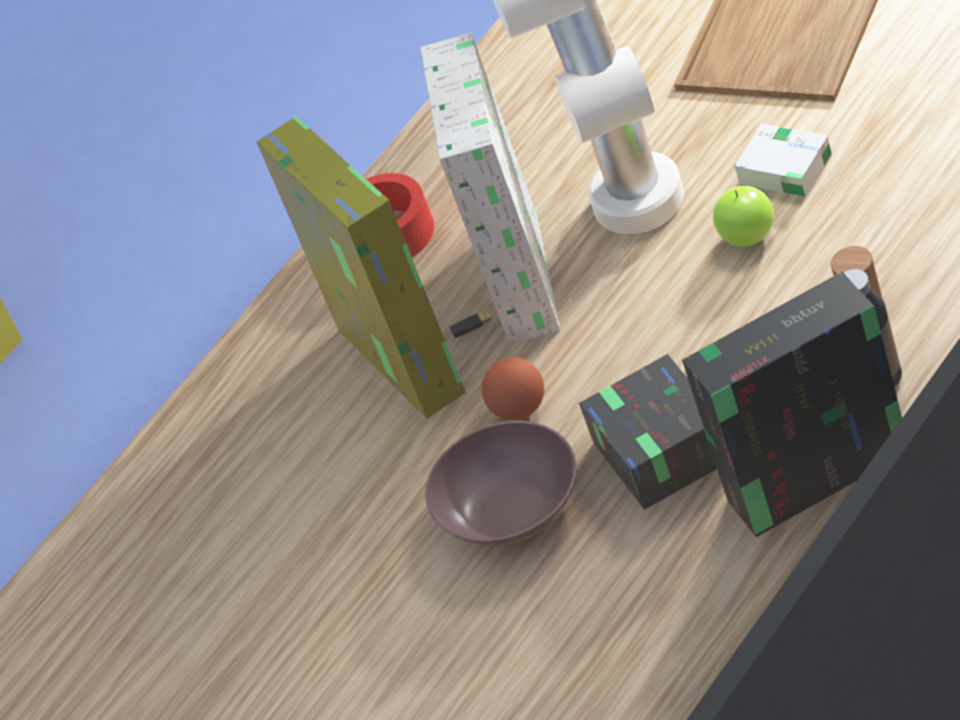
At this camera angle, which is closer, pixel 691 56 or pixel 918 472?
pixel 918 472

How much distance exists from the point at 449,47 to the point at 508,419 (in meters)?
0.399

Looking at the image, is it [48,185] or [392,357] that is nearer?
[392,357]

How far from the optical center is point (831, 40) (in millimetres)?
3571

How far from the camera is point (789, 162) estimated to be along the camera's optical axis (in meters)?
3.413

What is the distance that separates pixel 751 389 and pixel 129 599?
731 mm

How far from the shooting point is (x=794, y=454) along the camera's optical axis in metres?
3.052

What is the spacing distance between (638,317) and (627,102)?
23.1cm

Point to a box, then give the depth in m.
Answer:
(650, 431), 3.149 m

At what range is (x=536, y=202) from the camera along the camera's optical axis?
138.66 inches

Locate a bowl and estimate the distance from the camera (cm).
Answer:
(501,483), 323.7 cm

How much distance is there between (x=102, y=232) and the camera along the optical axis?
481.4 cm

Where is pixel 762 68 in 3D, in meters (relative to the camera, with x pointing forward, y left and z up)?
(3.570, -0.324, 0.334)

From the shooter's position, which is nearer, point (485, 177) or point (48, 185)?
point (485, 177)

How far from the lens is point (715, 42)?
142.60 inches

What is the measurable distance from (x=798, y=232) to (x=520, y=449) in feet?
1.331

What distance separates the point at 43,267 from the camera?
15.732 feet

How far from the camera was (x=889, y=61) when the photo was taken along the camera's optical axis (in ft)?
11.565

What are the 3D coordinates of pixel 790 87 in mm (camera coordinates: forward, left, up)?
(3524, -351, 308)
